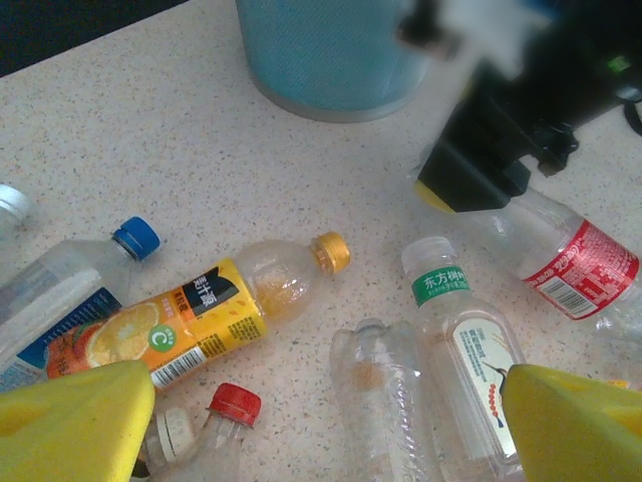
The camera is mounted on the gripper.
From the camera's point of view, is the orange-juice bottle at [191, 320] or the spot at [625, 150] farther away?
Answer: spot at [625, 150]
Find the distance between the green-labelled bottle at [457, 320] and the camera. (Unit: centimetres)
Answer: 25.3
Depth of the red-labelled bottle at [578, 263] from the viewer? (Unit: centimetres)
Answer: 25.8
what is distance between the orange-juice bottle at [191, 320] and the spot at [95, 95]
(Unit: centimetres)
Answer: 32.2
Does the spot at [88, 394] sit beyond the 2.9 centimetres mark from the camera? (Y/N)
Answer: Y.
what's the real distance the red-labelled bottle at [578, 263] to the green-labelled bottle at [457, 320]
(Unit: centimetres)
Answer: 9.1
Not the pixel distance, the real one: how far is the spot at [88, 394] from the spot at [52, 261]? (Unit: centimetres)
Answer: 24.0
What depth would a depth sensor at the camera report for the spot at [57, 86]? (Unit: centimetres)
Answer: 42.9
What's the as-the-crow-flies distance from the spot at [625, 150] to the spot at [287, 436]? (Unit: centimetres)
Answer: 45.3
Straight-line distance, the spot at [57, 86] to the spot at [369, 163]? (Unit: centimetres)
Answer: 35.6
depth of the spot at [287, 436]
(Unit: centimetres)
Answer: 26.4
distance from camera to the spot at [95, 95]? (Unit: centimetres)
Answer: 42.4
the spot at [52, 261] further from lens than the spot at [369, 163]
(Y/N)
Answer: N.
